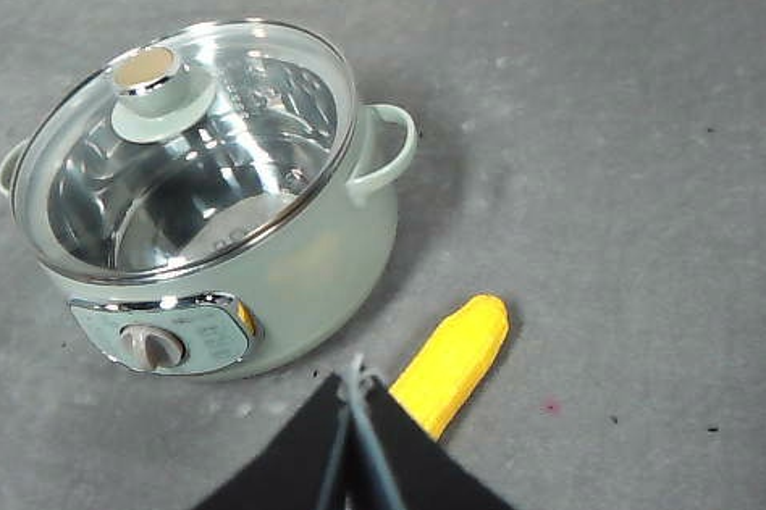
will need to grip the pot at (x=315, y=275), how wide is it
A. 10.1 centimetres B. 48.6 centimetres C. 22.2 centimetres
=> C
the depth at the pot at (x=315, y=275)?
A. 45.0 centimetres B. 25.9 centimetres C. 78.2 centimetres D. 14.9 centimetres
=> A
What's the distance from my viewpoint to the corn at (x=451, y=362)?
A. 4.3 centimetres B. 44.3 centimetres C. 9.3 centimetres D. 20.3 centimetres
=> B
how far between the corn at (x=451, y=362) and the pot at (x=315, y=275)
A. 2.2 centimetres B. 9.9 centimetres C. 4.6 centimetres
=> B
